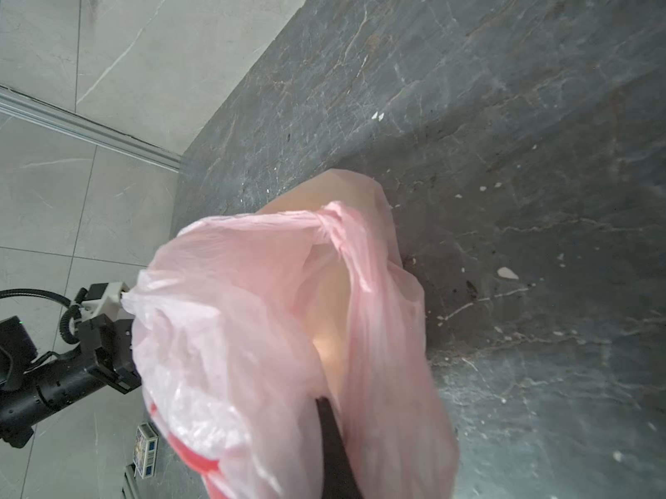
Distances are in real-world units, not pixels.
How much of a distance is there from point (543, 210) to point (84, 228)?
0.84 meters

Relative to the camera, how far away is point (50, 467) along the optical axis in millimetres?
547

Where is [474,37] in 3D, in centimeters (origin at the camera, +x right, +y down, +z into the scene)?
(8.9, -12.6, 18.4)

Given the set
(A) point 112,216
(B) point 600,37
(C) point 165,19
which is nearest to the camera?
(B) point 600,37

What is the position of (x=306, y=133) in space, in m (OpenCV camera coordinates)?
(-0.031, -0.118, 0.304)

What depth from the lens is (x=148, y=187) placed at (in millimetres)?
724

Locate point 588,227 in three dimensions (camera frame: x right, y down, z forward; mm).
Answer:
(113, -9, 132)

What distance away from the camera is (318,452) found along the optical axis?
0.07m

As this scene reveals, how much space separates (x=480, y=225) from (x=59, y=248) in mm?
820

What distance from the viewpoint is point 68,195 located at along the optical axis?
609mm

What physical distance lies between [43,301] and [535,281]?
2.762 ft

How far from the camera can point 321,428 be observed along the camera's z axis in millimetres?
73

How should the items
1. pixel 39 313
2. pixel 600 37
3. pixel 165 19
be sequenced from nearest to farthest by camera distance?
pixel 600 37 → pixel 165 19 → pixel 39 313

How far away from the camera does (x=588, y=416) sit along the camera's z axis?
12.2 cm

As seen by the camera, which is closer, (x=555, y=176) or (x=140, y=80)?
(x=555, y=176)

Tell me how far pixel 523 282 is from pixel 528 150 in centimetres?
6.5

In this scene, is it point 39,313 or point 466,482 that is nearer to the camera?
point 466,482

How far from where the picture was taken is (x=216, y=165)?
0.49 meters

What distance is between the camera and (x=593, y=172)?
0.440 ft

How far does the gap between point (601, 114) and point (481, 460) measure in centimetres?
16.4

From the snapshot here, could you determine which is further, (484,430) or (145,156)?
(145,156)

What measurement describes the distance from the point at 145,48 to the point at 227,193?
0.886 feet

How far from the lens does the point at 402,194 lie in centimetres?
20.4
